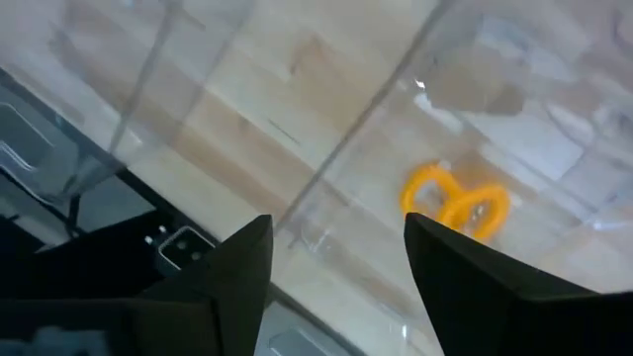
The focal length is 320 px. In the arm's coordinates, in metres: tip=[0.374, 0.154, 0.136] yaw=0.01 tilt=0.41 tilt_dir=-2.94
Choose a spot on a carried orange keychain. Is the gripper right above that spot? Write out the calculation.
Carried orange keychain: at (465, 199)
Spot straight below the gripper: (410, 124)
Offset right in the image ≈ 0.044 m
Offset up in the image ≈ -0.041 m
Image right, in the arm's axes = (cos(yaw), sin(yaw)) = (cos(0.01), sin(0.01)) = (1.000, 0.010)
Image up, in the arm's axes = (-sin(yaw), cos(yaw)) = (-0.010, 1.000)
Move = offset right × image right + offset up × image up = 0.044 × (1.000, 0.010) + (-0.041) × (-0.010, 1.000) = (0.044, -0.041) m
Target = tip + move = (0.374, 0.154) + (0.044, -0.041) = (0.418, 0.113) m
Distance to move = √(0.044² + (-0.041)²) = 0.060 m
Lined up (within 0.02 m)? 0.060 ≥ 0.02, so no
